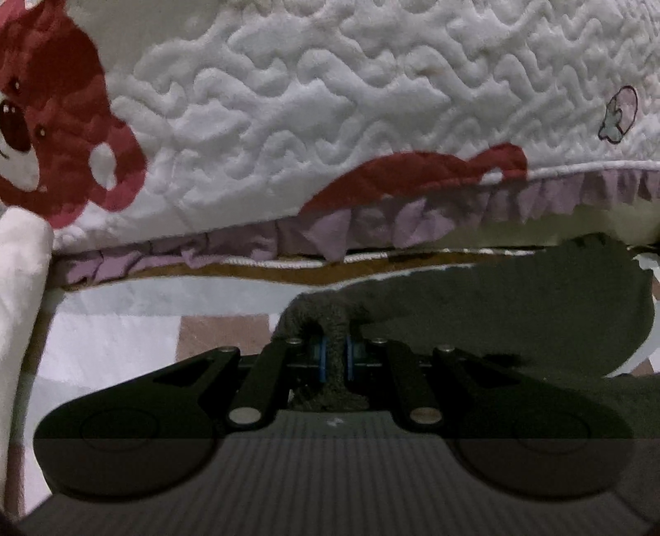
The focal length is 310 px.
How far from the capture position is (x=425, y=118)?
0.584 ft

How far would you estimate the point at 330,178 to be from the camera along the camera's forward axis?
7.96 inches

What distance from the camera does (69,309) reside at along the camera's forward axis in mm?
192

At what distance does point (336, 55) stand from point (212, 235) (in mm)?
154

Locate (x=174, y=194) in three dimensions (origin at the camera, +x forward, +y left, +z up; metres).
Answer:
(0.189, 0.108, 0.044)

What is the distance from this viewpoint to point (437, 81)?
0.524 ft

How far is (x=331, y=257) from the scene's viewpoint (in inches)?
9.98

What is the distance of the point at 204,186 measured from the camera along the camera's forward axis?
0.190 meters

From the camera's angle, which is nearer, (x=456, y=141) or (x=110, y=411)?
(x=110, y=411)

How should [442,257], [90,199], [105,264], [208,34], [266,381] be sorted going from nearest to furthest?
[266,381], [208,34], [90,199], [105,264], [442,257]

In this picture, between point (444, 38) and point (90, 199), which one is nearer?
point (444, 38)

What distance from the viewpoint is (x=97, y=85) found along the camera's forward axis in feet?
0.400

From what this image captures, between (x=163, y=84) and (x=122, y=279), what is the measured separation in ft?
0.547

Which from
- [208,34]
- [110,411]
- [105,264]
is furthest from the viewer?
[105,264]

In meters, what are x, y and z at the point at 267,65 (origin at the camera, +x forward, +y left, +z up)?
(0.143, 0.035, 0.106)

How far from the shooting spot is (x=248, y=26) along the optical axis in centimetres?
12.4

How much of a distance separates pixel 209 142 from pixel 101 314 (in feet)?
0.535

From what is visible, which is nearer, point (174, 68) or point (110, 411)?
point (110, 411)

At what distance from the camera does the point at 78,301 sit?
0.199 metres

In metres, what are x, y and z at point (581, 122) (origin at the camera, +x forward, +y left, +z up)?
(0.180, -0.213, 0.116)

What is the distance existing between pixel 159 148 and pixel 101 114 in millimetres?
49

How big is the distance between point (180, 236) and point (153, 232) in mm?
22

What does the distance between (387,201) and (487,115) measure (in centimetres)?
9.8
